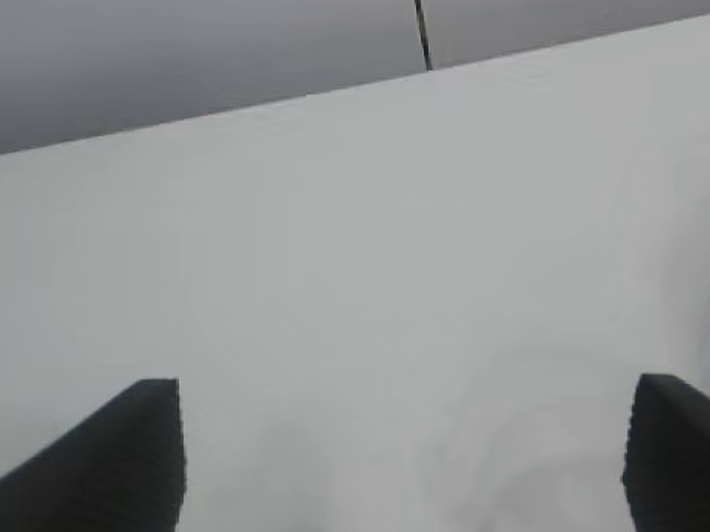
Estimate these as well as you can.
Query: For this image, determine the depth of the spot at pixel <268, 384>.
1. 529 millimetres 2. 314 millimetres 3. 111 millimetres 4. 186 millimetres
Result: 2.
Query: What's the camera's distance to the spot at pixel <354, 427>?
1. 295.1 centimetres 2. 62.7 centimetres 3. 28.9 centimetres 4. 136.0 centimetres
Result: 3.
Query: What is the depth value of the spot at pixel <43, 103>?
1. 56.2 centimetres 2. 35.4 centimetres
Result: 1.
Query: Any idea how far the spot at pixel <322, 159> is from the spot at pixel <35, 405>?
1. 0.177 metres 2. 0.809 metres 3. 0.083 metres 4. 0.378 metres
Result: 1.
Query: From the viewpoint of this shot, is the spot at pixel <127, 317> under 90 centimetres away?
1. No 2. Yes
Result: 2.
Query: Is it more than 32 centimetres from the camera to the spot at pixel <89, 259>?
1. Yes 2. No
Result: 1.
